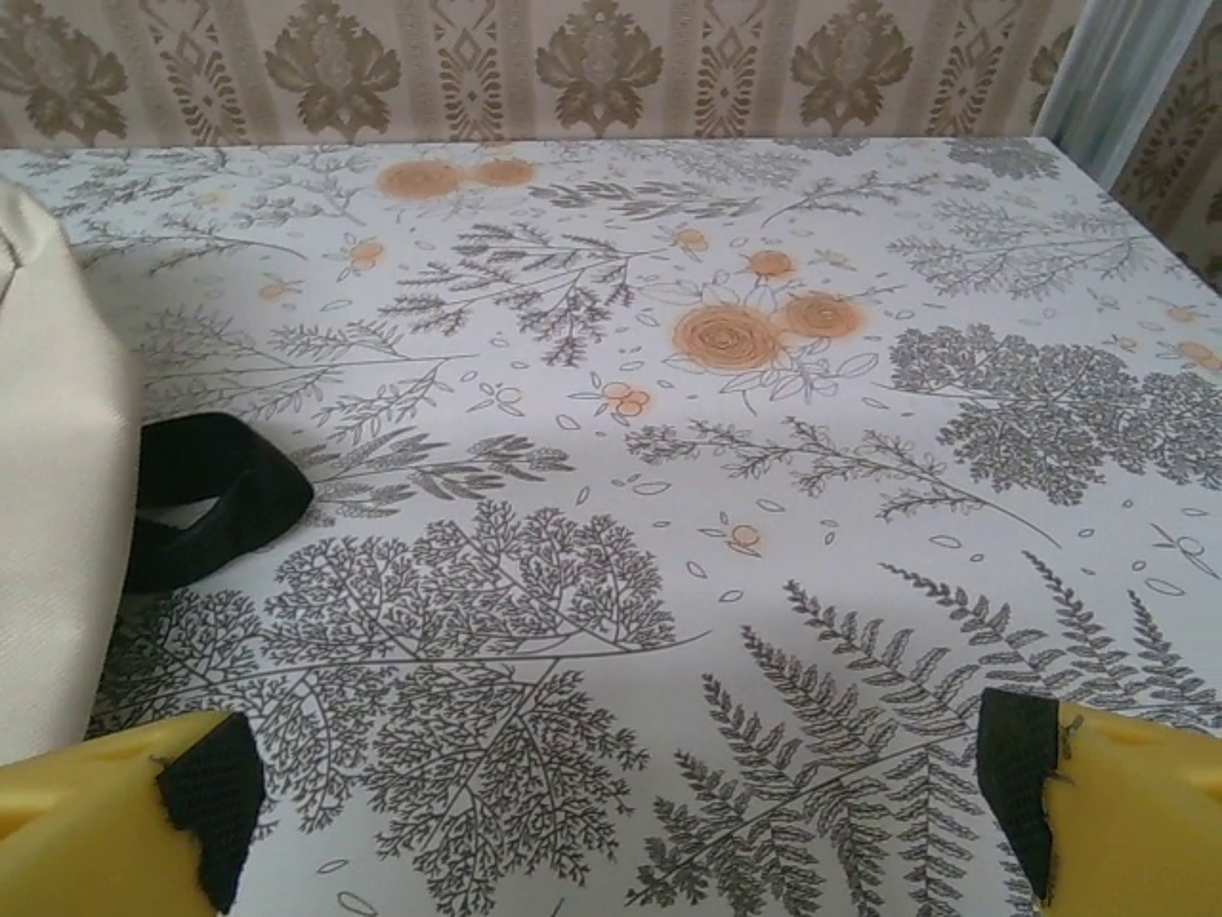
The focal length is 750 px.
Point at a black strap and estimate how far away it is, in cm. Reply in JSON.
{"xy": [201, 457], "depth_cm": 21.6}
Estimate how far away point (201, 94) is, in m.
0.394
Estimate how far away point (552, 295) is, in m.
0.296
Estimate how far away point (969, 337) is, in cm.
28.5
